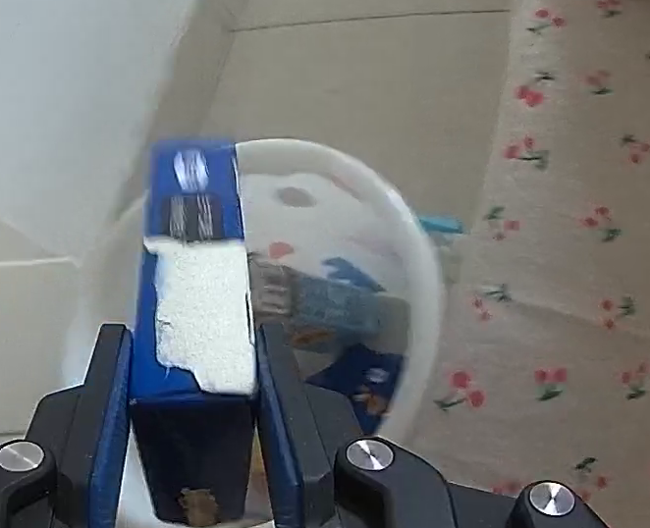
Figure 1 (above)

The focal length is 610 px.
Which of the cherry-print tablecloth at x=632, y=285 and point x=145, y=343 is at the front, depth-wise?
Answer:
Point x=145, y=343 is the nearer one.
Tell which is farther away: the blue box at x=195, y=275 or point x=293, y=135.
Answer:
Point x=293, y=135, I'd say.
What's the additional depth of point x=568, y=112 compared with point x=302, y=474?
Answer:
by 14.3cm
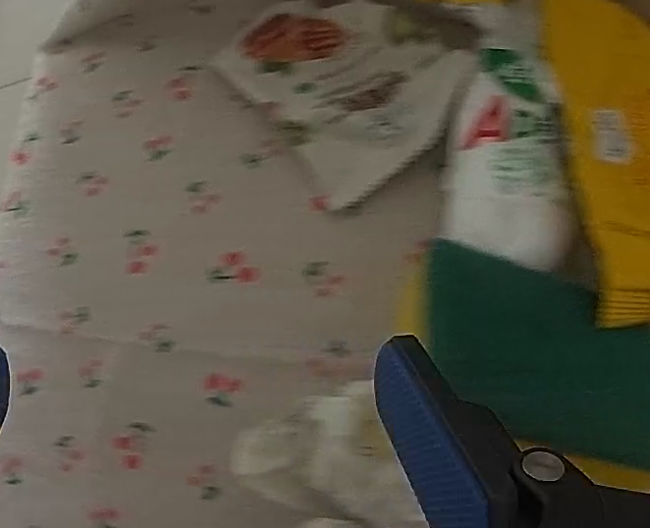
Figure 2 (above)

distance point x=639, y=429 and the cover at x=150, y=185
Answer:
I get 20.8cm.
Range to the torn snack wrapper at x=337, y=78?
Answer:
Roughly 24.0cm from the viewpoint.
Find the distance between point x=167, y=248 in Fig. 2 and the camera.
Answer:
It's roughly 23.9cm from the lens.
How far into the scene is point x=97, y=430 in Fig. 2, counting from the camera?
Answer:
Roughly 22.2cm.
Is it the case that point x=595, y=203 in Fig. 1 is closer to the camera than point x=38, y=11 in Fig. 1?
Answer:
yes
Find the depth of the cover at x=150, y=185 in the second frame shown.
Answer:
Roughly 24.9cm from the viewpoint.
